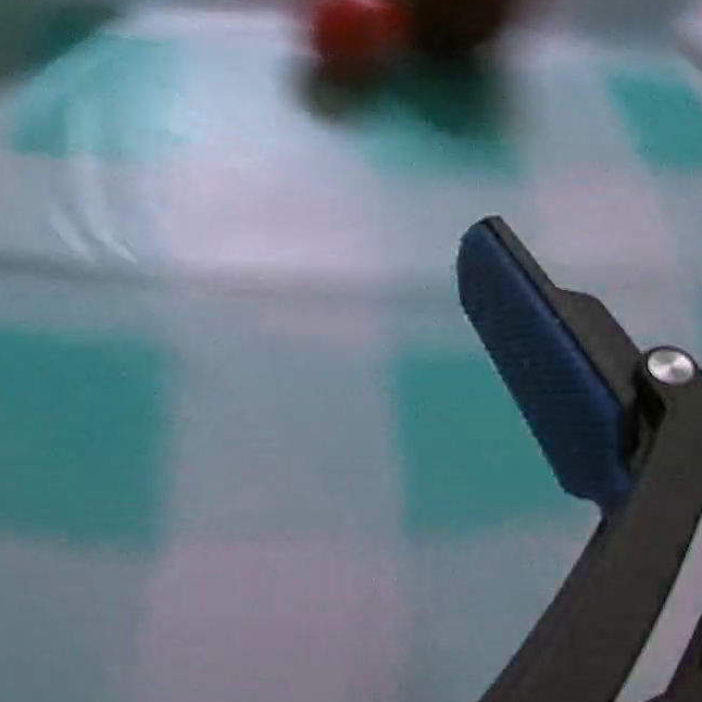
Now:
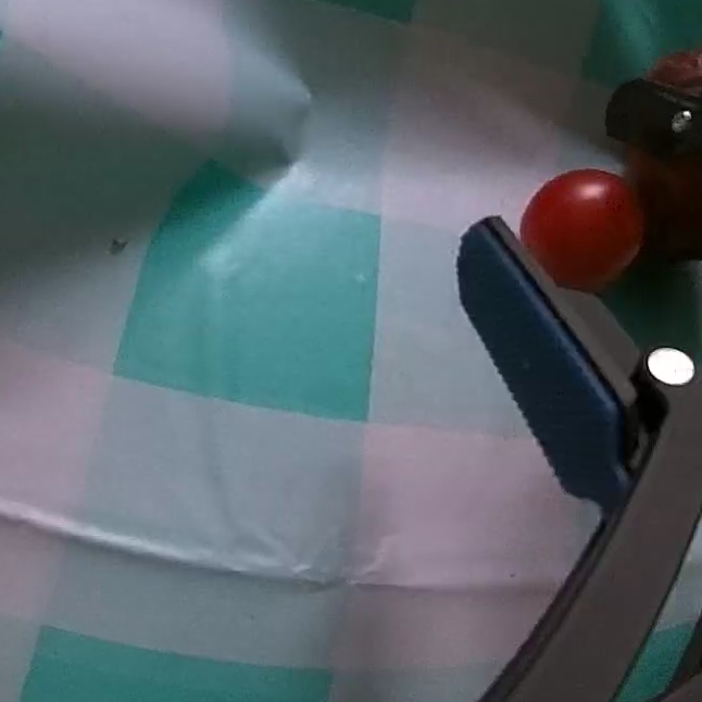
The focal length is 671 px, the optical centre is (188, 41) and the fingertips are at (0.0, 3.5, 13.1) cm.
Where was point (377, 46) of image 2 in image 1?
out of view
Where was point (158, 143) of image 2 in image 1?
[28, 13]
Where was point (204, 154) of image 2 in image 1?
[61, 18]
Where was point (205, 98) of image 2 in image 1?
out of view
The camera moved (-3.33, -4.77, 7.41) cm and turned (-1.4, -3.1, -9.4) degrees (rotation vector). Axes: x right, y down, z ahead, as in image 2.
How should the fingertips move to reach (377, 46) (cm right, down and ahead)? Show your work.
Same point in image 1: out of view, so can't triangulate
Depth by eye: about 18.3 cm
Right of the camera = (x - centre x) * depth / focal length = (377 - 188) * 18.3 / 671 = 5.2 cm
Down from the camera = (y - centre y) * depth / focal length = (46 - 41) * 18.3 / 671 = 0.1 cm
Offset = (right, down, depth) - fingertips = (5.2, 0.1, 18.3) - (0.0, 3.5, 13.1) = (5.2, -3.4, 5.2) cm
Between the fingers? no
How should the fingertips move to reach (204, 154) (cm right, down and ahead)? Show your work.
Same point in image 1: (61, 18)
Lens distortion: small
With the camera's turn undone = (61, 18) rotated by (1.4, 3.1, 9.4) degrees = (105, -15)
Shift in y = -15 - 154 = -169 px
Pixels from centre = -15 - 41 = -56 px
Depth = (focal length * move down - pixels from centre * move ahead) / shift = (671 * (-4.77) - (-56) * 7.41) / (-169) = (-3200.67 - (-414.96)) / (-169) = -2785.71 / (-169) = 16.5 cm
Right of the camera = (x - centre x) * depth / focal length = (204 - 188) * 16.5 / 671 = 0.4 cm
Down from the camera = (y - centre y) * depth / focal length = (154 - 41) * 16.5 / 671 = 2.8 cm
Offset = (right, down, depth) - fingertips = (0.4, 2.8, 16.5) - (0.0, 3.5, 13.1) = (0.4, -0.7, 3.4) cm
Between the fingers? no
